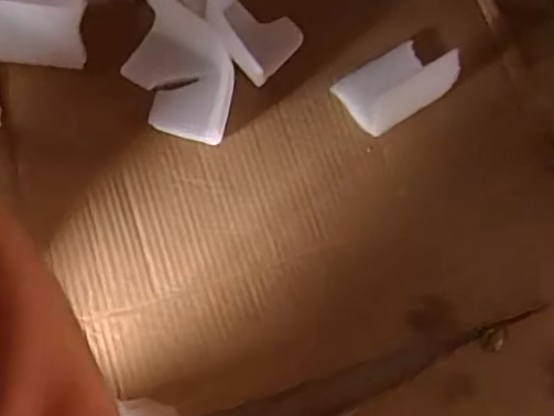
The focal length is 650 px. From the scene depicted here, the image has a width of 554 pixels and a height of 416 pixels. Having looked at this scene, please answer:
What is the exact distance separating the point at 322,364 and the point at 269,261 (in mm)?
107

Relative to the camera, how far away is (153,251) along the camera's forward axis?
0.613 meters

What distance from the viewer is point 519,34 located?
24.82 inches

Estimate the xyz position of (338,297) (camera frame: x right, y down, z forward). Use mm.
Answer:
(58, 84, 607)

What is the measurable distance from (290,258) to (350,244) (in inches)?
2.34

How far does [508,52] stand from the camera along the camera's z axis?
0.634 metres

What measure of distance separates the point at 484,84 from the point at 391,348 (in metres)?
0.275

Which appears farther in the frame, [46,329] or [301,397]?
[301,397]

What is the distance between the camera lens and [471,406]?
0.597 metres

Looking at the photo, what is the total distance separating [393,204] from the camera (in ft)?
2.064

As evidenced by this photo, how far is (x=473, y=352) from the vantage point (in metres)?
0.599

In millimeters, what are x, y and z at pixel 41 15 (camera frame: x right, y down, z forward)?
(-214, -175, 581)

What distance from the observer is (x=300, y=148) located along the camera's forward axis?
0.635m

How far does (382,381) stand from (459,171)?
0.215 metres

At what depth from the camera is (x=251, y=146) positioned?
2.063 feet

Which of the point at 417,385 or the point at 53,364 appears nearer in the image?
the point at 53,364

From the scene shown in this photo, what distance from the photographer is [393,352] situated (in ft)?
1.957

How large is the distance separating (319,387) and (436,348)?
11.3cm

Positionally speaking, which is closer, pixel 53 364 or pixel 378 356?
pixel 53 364

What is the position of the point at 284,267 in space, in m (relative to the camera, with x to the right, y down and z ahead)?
(0.007, 0.056, 0.610)

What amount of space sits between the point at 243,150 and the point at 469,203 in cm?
22.6
